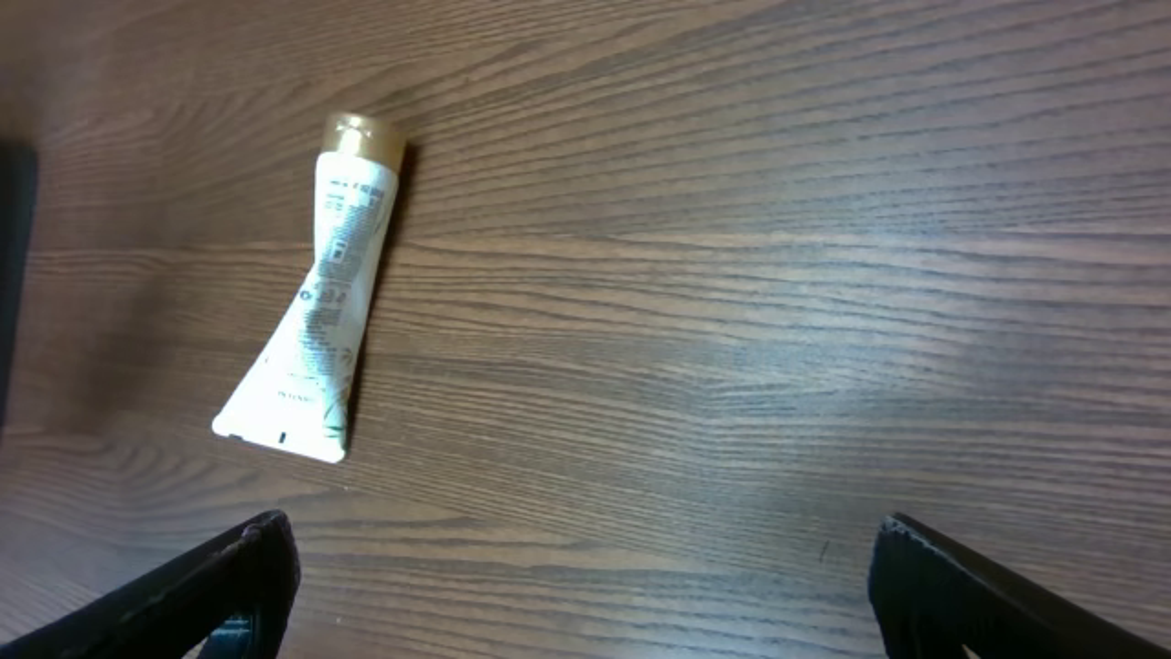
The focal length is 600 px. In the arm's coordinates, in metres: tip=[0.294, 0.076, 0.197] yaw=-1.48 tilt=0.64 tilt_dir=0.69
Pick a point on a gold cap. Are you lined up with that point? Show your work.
Gold cap: pixel (368, 138)
Spot straight below the gripper: (746, 433)
Error right in the image ~ -0.207 m
Error up in the image ~ 0.164 m
Image right, in the arm's axes = (cos(yaw), sin(yaw)) = (cos(-1.48), sin(-1.48)) = (0.091, -0.996)
Image up, in the arm's axes = (-sin(yaw), cos(yaw)) = (0.996, 0.091)
Move = error right * image right + error up * image up = -0.207 * (0.091, -0.996) + 0.164 * (0.996, 0.091) = (0.145, 0.221) m
Goal = tip + move = (0.294, 0.076) + (0.145, 0.221) = (0.439, 0.297) m
Distance to move = sqrt(0.145**2 + 0.221**2) = 0.264 m
Lined up (within 0.02 m)? 0.264 >= 0.02, so no
